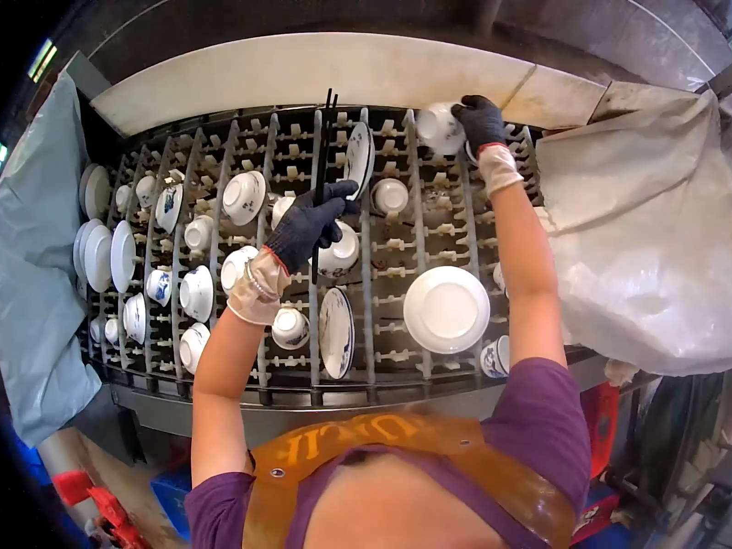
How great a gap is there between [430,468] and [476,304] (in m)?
0.336

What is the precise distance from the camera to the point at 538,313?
0.968 ft

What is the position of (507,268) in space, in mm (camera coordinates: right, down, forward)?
(194, -8, 355)

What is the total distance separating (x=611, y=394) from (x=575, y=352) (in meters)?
0.332

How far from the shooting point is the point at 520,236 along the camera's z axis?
33.6 centimetres

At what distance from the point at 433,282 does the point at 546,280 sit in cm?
21.2

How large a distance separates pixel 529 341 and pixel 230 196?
0.565 meters

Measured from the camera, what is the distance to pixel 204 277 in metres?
0.477

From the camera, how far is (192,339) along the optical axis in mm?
453

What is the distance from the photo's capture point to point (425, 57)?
0.354m

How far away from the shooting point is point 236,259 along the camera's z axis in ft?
1.562

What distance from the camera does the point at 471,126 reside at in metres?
0.358

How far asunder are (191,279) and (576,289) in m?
0.733

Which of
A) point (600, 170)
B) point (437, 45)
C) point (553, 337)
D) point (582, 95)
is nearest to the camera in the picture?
point (553, 337)

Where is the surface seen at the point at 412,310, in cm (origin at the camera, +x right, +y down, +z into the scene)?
(8.0, 6.3, 47.9)

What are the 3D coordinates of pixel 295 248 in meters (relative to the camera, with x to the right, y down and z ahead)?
(-0.088, -0.031, 0.342)

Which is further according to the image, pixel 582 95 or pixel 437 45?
pixel 582 95

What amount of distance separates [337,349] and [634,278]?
24.41 inches

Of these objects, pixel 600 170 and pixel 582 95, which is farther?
pixel 600 170

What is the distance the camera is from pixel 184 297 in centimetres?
47.3

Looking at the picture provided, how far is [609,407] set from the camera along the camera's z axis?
531 millimetres

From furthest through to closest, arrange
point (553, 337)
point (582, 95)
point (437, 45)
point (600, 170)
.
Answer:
point (600, 170) > point (582, 95) > point (437, 45) > point (553, 337)
